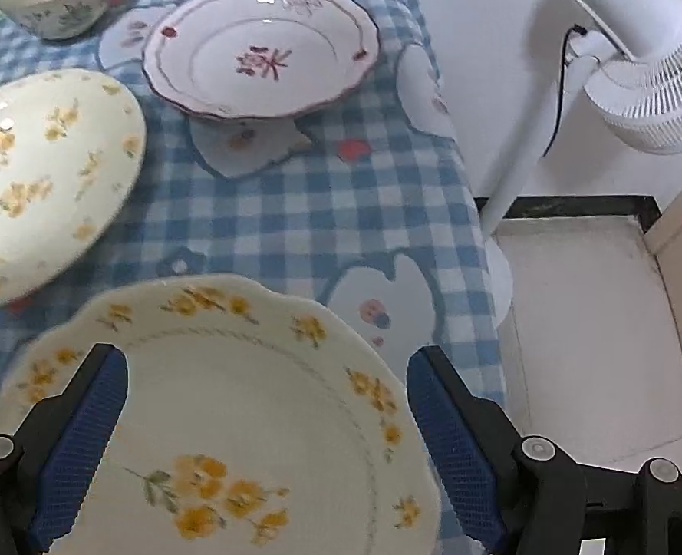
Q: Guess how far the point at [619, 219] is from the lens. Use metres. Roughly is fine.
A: 1.18 metres
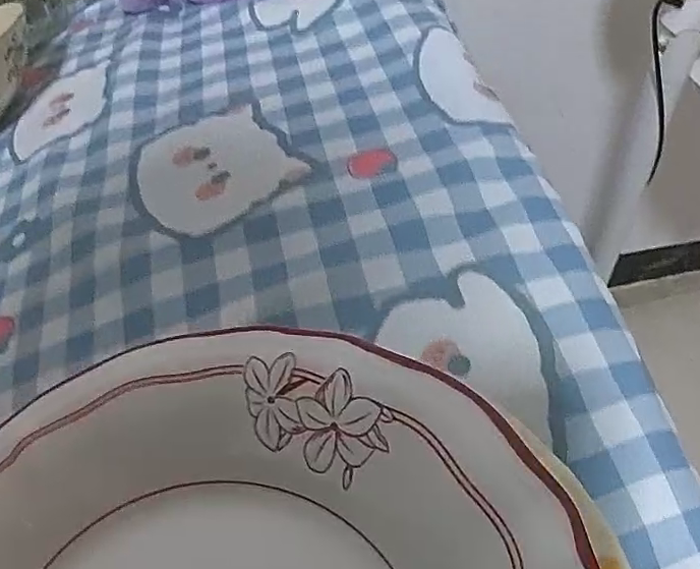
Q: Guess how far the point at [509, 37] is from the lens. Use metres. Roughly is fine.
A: 0.67 metres
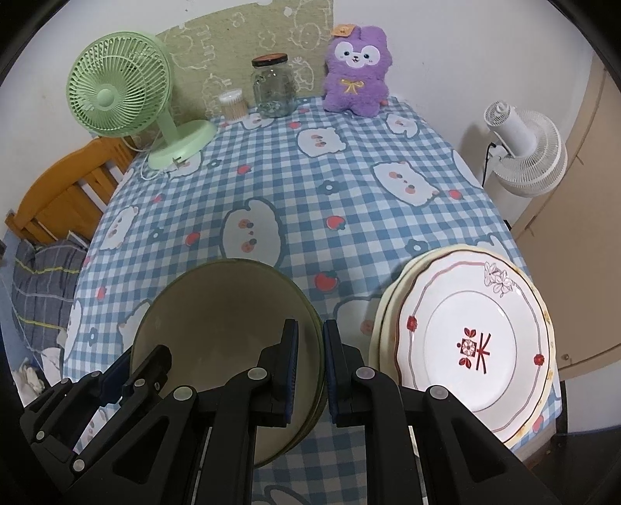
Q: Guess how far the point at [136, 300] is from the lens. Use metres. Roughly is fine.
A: 0.25 metres
